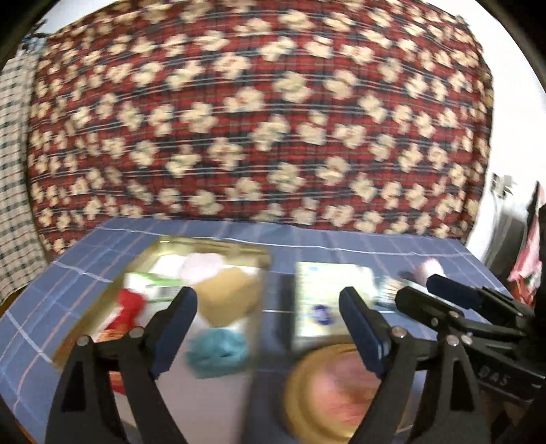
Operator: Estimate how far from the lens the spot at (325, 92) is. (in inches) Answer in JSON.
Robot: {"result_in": 14.1}
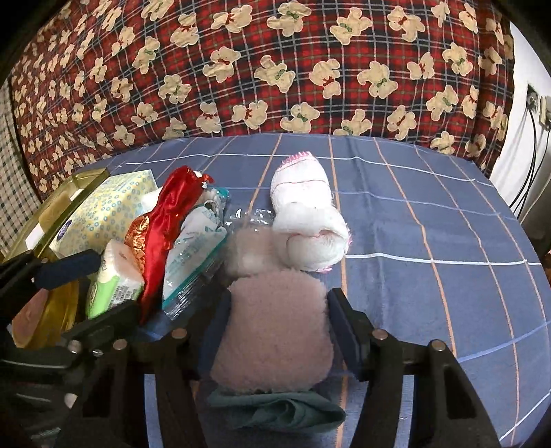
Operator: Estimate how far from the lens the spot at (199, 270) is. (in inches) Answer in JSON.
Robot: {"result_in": 4.9}
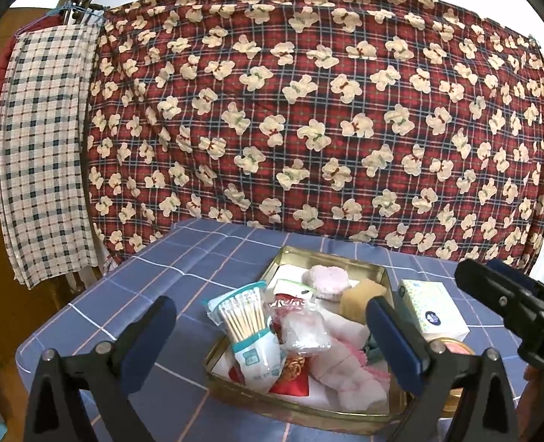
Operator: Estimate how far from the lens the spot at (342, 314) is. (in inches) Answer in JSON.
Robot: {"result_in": 11.1}
